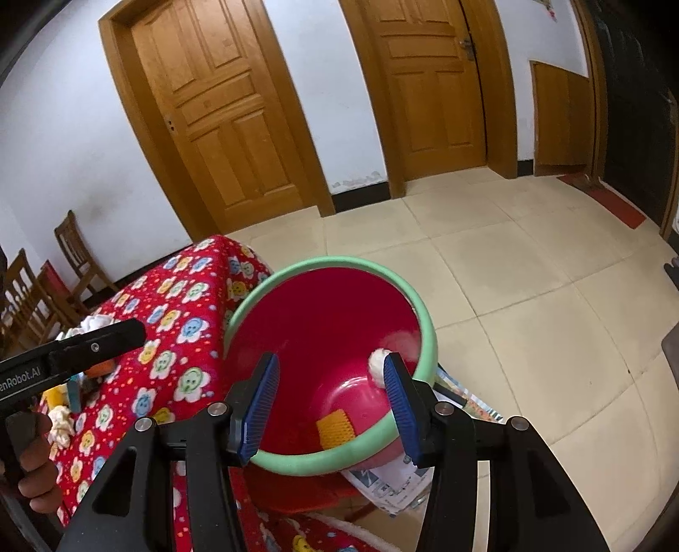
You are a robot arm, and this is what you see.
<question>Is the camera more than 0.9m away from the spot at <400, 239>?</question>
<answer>yep</answer>
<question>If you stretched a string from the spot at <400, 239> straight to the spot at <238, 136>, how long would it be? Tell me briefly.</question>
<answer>I get 1.16m.</answer>
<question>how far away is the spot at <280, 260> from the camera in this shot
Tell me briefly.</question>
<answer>About 1.37m.</answer>
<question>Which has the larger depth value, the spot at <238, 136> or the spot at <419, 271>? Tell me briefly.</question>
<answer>I'd go with the spot at <238, 136>.</answer>
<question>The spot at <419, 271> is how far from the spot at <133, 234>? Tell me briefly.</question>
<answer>I get 1.90m.</answer>
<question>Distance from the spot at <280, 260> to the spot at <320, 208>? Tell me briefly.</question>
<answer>Just about 0.43m.</answer>
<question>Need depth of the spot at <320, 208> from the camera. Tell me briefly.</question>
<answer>The camera is 1.53m from the spot at <320, 208>.</answer>
